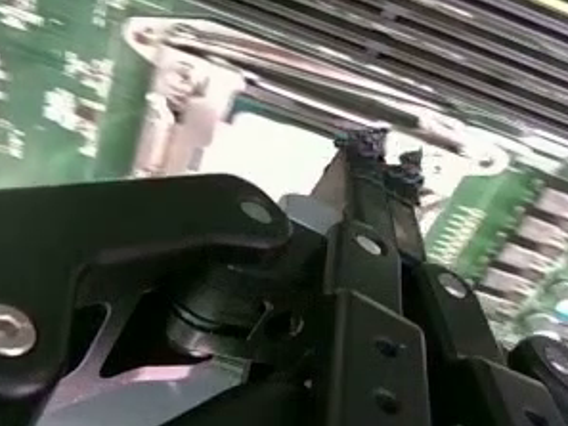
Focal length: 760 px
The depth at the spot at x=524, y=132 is 19.4 cm.
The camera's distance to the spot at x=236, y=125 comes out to 19.8 cm.
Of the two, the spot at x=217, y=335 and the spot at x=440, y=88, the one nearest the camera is the spot at x=217, y=335.
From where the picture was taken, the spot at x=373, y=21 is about 18.0 cm away.
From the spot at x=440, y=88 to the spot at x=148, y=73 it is 7.5 cm.
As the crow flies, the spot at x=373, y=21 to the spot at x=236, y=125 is 4.4 cm.
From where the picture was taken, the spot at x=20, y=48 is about 20.1 cm away.
